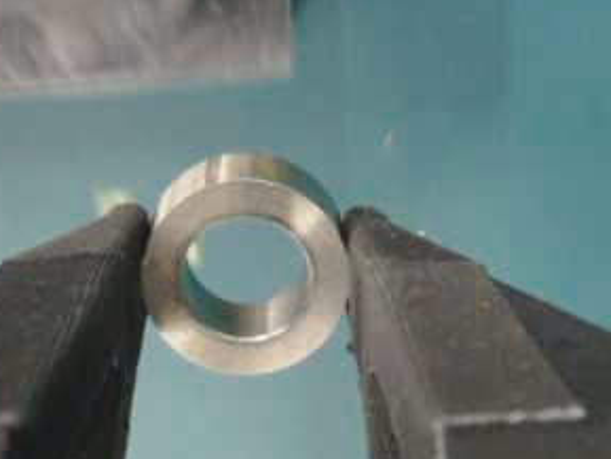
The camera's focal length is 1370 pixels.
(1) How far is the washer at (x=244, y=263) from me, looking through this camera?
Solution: Roughly 247 mm from the viewpoint.
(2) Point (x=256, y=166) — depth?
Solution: About 164 mm.
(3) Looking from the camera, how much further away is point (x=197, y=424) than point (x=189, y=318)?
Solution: 92 mm, approximately.
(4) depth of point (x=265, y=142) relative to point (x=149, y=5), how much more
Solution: Around 34 mm, I think.
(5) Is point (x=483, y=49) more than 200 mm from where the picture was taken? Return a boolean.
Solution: true
